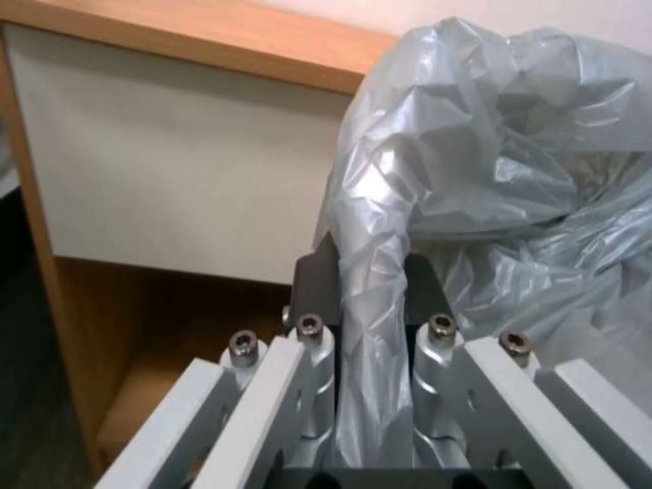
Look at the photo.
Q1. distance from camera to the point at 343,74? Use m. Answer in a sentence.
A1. The scene depth at the point at 343,74 is 0.221 m.

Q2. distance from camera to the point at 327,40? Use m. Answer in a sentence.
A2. The scene depth at the point at 327,40 is 0.318 m.

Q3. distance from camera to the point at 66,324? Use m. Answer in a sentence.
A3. The scene depth at the point at 66,324 is 0.324 m.

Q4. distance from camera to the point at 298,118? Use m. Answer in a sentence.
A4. The scene depth at the point at 298,118 is 0.247 m.

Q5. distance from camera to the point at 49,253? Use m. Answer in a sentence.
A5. The scene depth at the point at 49,253 is 0.280 m.

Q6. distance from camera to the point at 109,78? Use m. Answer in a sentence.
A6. The scene depth at the point at 109,78 is 0.225 m.

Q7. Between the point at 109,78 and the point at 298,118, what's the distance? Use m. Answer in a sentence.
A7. In the real scene, the point at 109,78 and the point at 298,118 are separated by 0.131 m, point to point.

